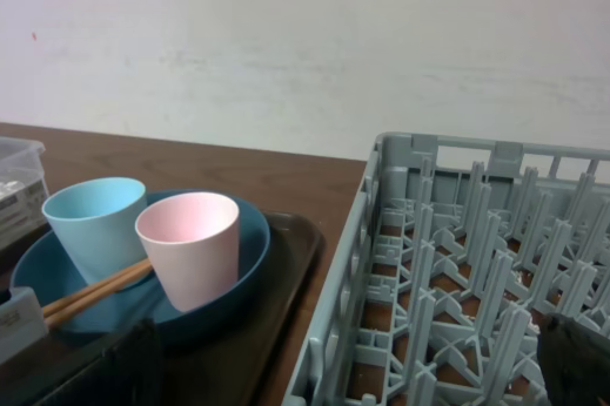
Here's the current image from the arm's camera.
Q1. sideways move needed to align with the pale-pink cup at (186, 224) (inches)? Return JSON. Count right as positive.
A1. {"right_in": -5.2}

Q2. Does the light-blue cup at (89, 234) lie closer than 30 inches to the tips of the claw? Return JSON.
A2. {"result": true}

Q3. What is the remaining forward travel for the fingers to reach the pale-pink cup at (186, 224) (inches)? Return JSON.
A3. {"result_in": 8.5}

